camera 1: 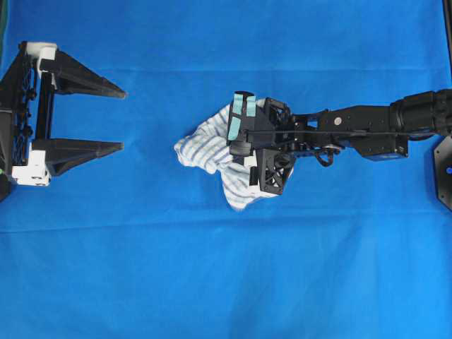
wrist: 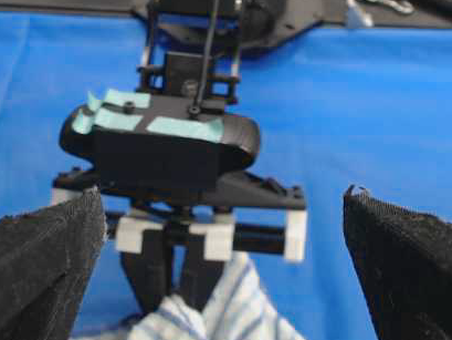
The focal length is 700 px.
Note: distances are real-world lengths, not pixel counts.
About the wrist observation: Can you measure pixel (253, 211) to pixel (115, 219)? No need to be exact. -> About 18 cm, straight-line.
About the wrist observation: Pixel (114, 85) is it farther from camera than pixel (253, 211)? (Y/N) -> Y
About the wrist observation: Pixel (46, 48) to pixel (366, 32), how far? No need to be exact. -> Approximately 33 cm.
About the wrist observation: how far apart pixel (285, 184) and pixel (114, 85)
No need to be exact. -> Around 20 cm, point to point.
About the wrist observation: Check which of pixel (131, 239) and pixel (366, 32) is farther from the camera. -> My answer is pixel (366, 32).
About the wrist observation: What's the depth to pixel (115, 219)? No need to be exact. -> Maybe 39 cm.
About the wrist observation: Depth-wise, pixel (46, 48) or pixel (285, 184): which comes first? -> Should be pixel (285, 184).
